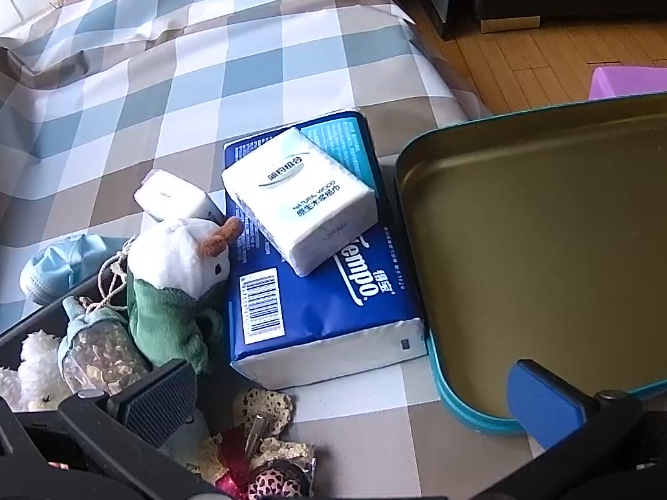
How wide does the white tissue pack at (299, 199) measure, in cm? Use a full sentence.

The width across the white tissue pack at (299, 199) works out to 5 cm.

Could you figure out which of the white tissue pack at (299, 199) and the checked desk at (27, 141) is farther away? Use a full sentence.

Measured from the camera, the farther of the white tissue pack at (299, 199) and the checked desk at (27, 141) is the checked desk.

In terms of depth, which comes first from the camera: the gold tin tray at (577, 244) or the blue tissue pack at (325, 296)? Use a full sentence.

Of the gold tin tray at (577, 244) and the blue tissue pack at (325, 296), the shallower in depth is the blue tissue pack.

